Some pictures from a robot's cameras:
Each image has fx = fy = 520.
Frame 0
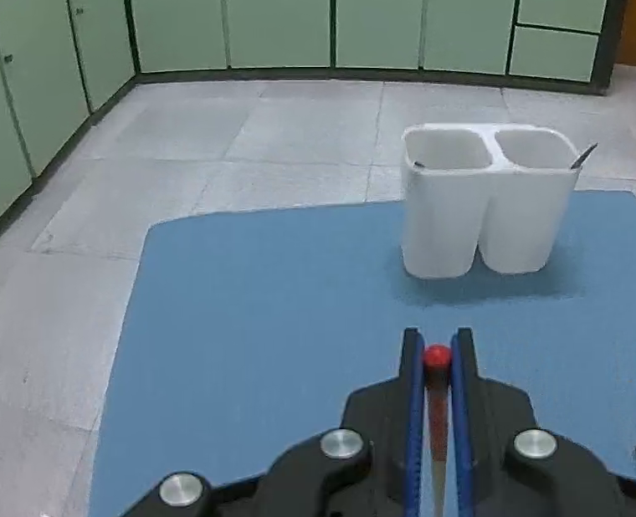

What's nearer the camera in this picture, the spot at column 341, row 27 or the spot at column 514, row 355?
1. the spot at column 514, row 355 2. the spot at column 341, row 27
1.
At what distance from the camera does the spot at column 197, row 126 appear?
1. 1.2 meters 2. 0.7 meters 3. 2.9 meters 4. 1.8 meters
4.
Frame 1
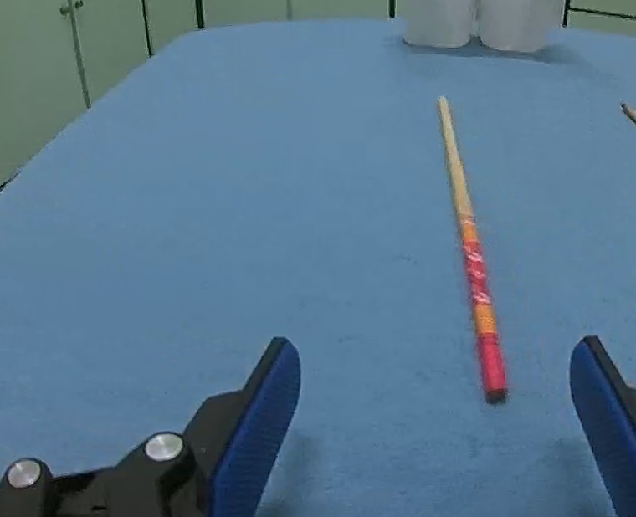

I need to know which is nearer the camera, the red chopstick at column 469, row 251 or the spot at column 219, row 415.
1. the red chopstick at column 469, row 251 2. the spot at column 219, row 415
2.
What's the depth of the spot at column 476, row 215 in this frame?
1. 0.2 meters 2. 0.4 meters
1.
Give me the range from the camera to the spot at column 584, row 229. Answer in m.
0.2 meters.
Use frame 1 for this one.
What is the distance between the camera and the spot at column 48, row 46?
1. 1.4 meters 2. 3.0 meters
1.
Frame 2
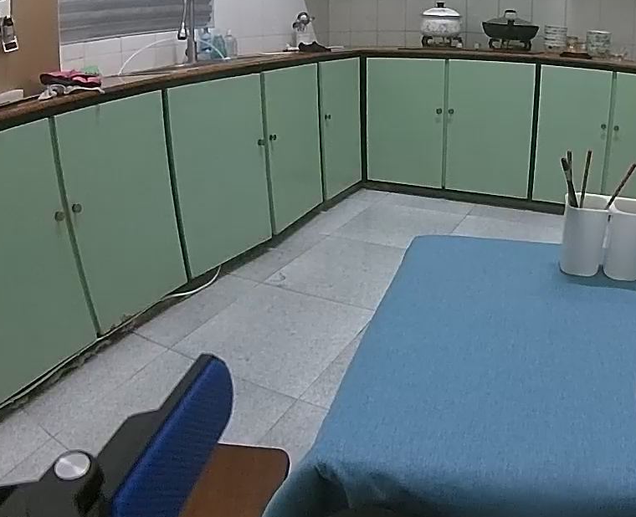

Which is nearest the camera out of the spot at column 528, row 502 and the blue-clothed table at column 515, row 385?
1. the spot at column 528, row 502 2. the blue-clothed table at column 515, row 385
1.
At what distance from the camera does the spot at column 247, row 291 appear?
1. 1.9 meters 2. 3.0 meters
1.
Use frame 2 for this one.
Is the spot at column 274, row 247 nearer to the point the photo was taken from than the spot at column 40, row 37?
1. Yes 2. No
2.
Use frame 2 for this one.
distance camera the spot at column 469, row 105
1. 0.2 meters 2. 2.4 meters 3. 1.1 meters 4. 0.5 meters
2.
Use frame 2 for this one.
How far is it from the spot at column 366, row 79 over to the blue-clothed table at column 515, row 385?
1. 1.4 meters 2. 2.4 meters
2.
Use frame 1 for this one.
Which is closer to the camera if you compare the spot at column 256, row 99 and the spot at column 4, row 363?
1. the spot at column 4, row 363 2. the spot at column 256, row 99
1.
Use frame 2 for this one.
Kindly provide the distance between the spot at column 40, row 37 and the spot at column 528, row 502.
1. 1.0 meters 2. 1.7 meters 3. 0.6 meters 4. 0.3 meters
2.
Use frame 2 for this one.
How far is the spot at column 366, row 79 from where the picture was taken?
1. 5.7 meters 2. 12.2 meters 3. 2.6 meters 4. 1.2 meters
3.
